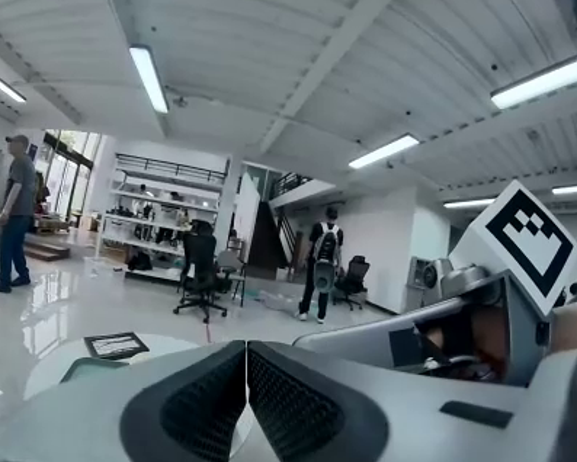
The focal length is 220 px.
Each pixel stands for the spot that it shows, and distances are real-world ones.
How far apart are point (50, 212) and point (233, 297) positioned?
4647mm

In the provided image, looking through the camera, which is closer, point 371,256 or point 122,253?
point 122,253

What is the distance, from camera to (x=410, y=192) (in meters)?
4.648

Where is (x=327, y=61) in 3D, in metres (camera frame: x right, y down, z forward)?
(0.416, -1.552, 1.777)

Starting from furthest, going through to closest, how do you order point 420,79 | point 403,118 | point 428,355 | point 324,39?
point 403,118 > point 420,79 > point 324,39 > point 428,355

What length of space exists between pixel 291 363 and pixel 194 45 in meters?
2.743

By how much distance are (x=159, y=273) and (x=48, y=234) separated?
294.6 cm

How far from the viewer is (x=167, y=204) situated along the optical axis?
3.327 meters

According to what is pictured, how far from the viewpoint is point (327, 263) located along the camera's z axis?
9.467ft

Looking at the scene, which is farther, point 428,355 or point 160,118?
point 160,118

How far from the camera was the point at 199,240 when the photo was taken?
2212mm

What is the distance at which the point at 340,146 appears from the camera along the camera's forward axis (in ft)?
12.062

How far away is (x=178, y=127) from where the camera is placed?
11.509ft

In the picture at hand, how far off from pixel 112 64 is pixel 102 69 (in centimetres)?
21.7

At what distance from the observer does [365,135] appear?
128.53 inches

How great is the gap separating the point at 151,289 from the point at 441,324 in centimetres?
343.1

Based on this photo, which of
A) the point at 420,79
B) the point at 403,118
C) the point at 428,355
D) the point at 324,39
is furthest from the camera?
the point at 403,118

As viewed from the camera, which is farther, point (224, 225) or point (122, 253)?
point (224, 225)

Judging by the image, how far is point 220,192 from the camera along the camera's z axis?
3.913 m

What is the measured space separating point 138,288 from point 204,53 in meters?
3.147

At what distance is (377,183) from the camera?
4968 mm

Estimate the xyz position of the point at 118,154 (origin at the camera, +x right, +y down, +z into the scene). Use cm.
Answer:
(-354.3, -168.9, 368.2)

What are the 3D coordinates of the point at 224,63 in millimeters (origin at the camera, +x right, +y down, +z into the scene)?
(-633, -1880, 2034)
